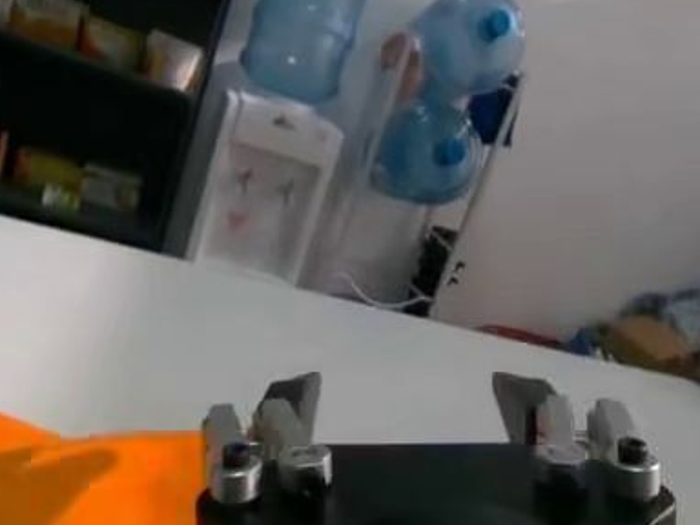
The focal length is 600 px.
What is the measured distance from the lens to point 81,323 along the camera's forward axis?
0.432m

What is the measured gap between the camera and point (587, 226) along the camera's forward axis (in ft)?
7.181

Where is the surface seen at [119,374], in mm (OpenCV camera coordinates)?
(-146, 71, 391)

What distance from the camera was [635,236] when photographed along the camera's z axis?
2.245m

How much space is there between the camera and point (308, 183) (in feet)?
5.052

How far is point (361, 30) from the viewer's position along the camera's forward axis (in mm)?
1769

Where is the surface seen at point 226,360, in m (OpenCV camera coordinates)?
(-0.090, 0.072, 0.451)

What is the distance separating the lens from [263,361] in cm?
46.5

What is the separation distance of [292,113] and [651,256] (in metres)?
1.610

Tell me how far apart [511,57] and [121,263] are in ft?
3.977

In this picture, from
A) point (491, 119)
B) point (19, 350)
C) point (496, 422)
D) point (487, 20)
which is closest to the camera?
point (19, 350)

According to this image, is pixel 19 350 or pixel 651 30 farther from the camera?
pixel 651 30

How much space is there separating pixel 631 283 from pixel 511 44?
130.6cm

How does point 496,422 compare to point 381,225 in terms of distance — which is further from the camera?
point 381,225

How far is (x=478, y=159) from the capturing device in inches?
61.93

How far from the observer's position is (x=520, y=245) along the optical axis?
2.163 metres

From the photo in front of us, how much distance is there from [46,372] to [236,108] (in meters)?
1.123

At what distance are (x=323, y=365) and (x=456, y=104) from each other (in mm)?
1337

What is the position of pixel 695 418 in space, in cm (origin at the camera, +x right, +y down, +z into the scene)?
(39.7, 17.9, 66.4)

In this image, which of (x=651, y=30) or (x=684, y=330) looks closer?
(x=651, y=30)

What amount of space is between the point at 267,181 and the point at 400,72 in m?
0.441

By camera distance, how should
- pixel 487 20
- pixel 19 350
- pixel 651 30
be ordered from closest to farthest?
pixel 19 350 → pixel 487 20 → pixel 651 30

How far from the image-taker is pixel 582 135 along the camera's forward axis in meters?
2.050
